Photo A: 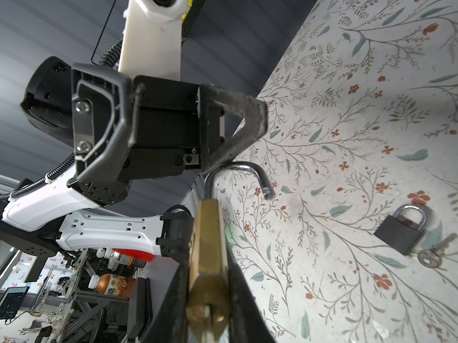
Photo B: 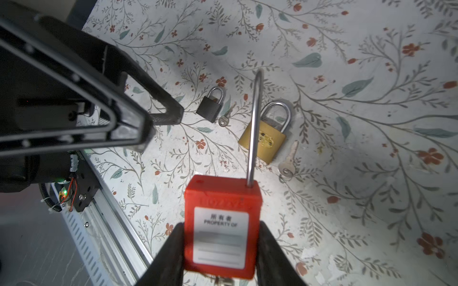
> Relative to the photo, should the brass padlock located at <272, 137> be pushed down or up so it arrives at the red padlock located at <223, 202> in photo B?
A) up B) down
B
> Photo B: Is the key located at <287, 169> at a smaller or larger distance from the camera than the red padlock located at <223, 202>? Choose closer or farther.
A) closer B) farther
B
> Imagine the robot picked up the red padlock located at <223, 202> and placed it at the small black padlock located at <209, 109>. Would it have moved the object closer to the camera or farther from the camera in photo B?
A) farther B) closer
A
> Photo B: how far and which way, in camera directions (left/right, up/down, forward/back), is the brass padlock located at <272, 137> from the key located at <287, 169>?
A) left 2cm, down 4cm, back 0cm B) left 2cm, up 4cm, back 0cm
B
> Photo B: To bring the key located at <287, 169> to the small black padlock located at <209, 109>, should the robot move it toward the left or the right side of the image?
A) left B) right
A
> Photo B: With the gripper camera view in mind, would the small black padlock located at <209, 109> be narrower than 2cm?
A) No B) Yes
A
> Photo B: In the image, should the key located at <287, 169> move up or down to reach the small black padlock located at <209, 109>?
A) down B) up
B
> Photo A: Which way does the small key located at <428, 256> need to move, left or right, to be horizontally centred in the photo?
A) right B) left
B
